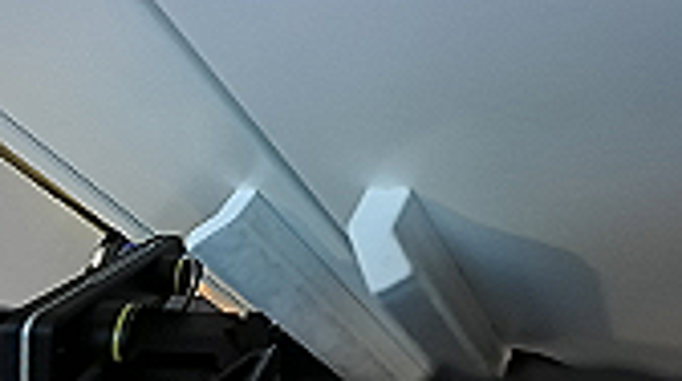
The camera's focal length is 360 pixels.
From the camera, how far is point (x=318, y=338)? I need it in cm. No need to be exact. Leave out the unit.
16
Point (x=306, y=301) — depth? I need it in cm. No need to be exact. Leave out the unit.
15
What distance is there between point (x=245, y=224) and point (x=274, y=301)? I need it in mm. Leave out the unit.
37
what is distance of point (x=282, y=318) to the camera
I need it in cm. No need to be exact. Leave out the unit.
15
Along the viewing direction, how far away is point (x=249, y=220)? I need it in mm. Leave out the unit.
130
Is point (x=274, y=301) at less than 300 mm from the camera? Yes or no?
Yes
